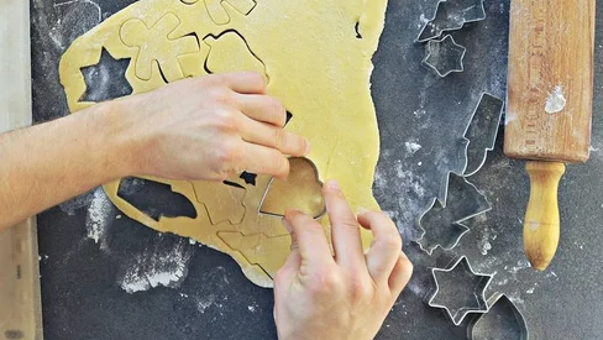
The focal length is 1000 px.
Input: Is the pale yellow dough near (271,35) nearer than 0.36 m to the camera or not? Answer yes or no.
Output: no
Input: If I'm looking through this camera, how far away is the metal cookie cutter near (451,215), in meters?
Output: 0.862
